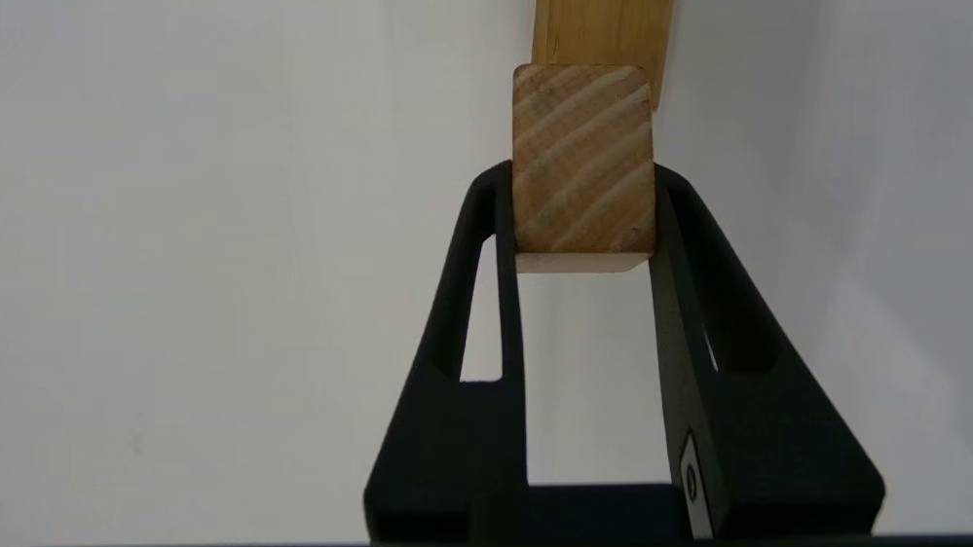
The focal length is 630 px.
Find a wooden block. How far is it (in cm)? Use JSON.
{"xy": [584, 164], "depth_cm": 11.2}
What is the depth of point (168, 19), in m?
0.206
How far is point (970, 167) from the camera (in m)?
0.201
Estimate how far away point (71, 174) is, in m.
0.237
